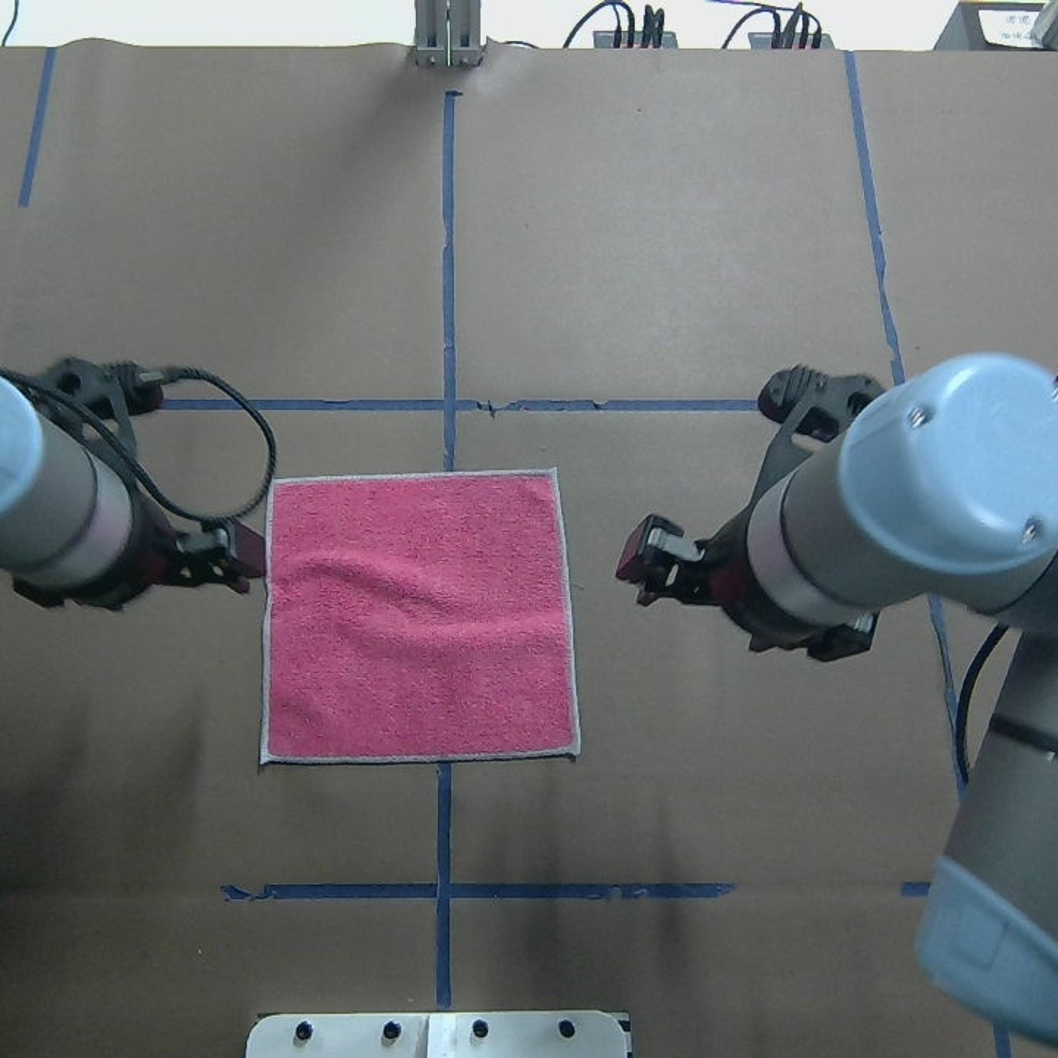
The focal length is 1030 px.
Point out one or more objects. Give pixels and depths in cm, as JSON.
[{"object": "grey aluminium post", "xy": [447, 33], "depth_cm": 98.9}]
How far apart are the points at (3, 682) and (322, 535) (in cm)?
27.3
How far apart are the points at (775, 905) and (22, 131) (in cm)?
96.3
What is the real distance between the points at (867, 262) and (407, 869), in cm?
67.7
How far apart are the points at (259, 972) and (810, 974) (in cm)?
39.6
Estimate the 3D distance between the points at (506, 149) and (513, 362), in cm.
23.3
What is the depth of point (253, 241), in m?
0.956
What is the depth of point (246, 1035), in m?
0.712
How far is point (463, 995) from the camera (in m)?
0.733
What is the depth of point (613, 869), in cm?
76.3
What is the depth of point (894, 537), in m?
0.379
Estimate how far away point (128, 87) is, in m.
1.022
